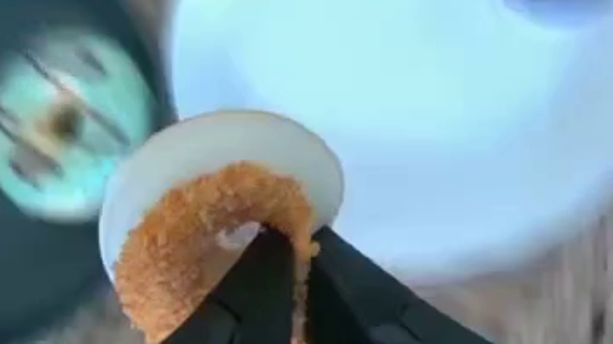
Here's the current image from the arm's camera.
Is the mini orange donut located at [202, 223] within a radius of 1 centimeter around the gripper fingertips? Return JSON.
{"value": false}
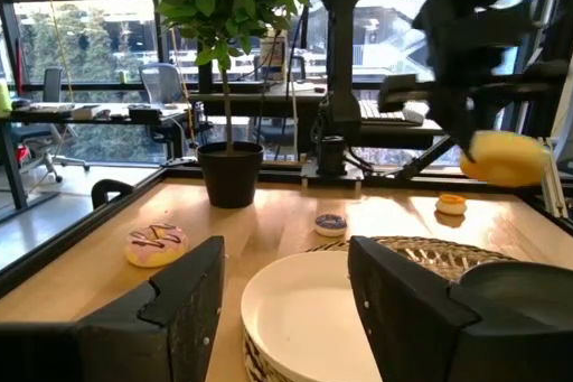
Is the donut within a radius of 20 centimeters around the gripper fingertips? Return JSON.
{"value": false}
